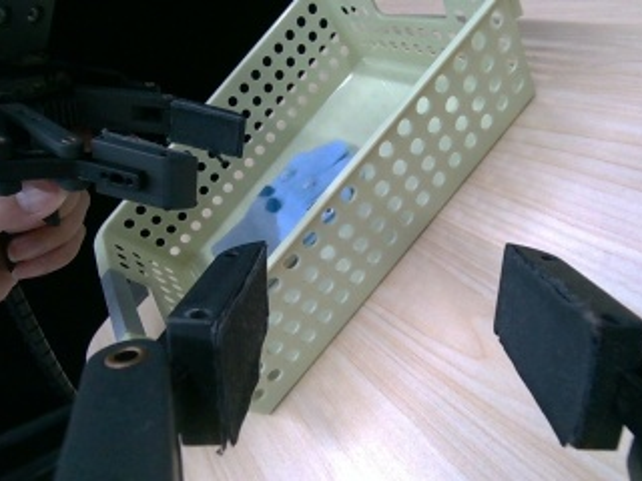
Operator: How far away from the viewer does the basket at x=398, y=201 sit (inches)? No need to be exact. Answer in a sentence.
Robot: From the lens, the basket at x=398, y=201 is about 10 inches away.
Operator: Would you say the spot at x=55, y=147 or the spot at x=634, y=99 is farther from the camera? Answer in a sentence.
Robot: Looking at the spot at x=55, y=147 and the spot at x=634, y=99, the one further back is the spot at x=634, y=99.
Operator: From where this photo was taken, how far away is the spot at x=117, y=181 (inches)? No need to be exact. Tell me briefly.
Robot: The depth of the spot at x=117, y=181 is 7 inches.
